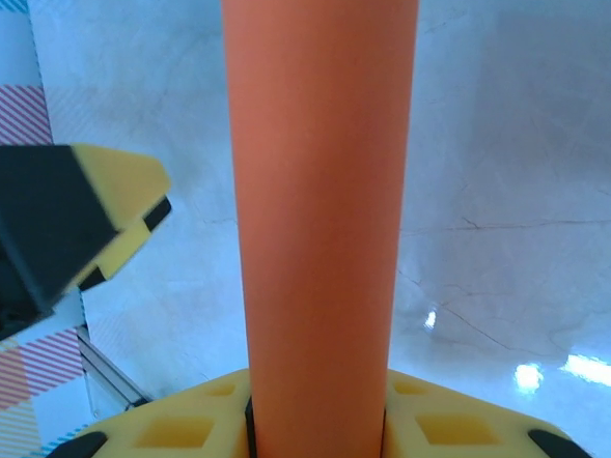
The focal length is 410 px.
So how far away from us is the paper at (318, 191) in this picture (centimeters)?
about 5.4 cm
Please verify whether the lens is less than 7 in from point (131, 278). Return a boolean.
false
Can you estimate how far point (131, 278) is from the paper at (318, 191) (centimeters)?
about 42.4 cm
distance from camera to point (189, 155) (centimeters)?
about 30.1 cm
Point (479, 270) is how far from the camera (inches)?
about 6.6 in
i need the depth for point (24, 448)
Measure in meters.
about 0.597 m
